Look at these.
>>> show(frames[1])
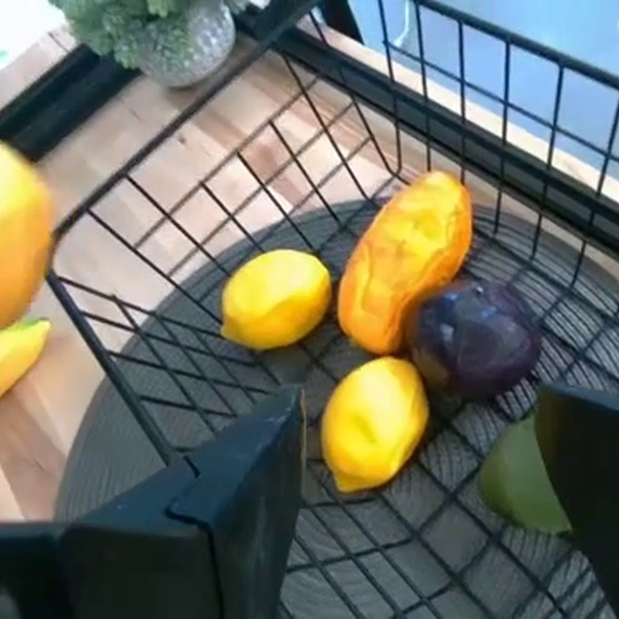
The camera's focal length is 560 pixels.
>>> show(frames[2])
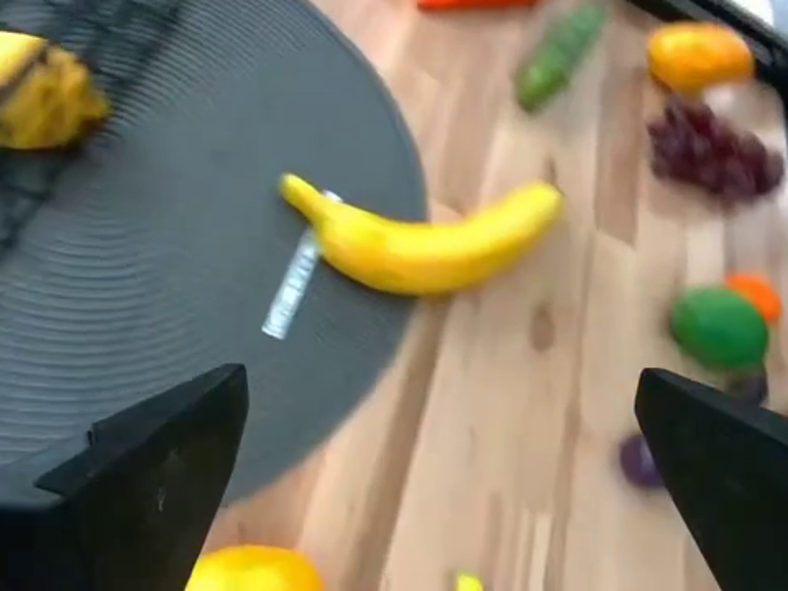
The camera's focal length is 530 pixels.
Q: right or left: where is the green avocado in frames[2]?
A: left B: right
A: B
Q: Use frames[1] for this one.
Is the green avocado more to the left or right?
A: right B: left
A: A
